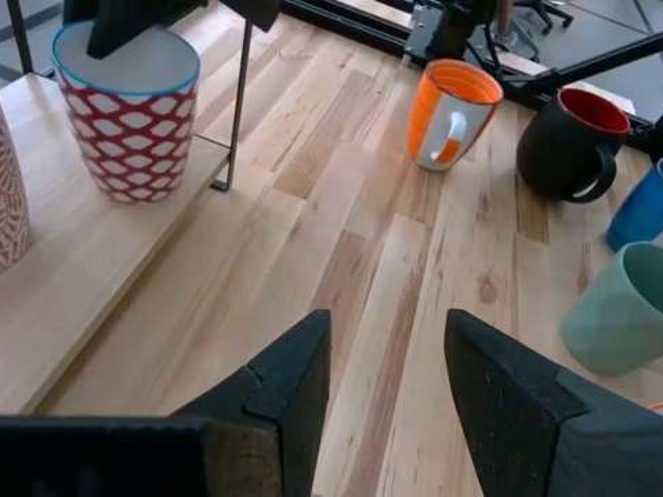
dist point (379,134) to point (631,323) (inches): 13.6
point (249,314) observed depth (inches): 14.0
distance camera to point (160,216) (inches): 13.6
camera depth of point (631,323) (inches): 13.2
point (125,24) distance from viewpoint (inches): 10.9
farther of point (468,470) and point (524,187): point (524,187)
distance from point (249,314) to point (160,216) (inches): 3.9
